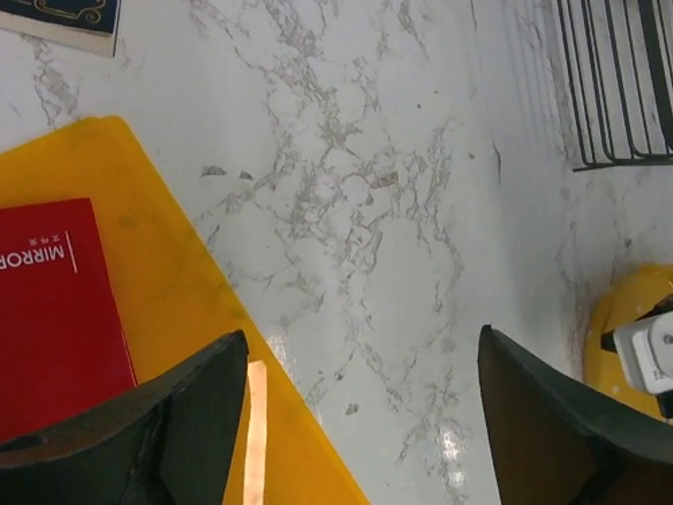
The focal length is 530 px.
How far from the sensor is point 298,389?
0.348 meters

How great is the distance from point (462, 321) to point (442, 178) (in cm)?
11.5

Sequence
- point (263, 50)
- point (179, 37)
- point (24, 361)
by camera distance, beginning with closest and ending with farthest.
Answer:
point (24, 361) → point (179, 37) → point (263, 50)

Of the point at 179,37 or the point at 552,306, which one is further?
the point at 552,306

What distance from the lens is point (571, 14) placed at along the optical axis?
20.23 inches

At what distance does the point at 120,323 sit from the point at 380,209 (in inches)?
7.59

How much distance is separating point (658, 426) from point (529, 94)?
1.480ft

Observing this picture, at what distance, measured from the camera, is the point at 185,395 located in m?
0.099

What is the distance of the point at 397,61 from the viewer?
41.5cm

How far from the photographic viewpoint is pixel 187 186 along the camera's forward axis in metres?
0.334

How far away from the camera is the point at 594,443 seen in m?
0.069

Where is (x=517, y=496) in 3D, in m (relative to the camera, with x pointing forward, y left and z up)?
(0.105, -0.038, -0.051)

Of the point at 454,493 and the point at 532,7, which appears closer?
the point at 454,493

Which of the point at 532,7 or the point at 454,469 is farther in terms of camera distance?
the point at 532,7

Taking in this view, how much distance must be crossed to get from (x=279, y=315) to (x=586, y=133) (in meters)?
0.356

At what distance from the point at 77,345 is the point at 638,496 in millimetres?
290

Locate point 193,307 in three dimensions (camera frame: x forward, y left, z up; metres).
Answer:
(0.325, 0.087, -0.034)

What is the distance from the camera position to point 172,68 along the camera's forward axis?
0.340m

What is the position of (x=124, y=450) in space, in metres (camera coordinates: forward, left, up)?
(0.076, 0.030, -0.028)

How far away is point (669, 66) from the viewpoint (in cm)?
57.8

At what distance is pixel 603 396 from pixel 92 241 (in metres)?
0.274

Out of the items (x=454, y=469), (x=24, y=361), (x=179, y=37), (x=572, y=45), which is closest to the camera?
(x=24, y=361)

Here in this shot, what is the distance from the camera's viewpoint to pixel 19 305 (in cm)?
27.3
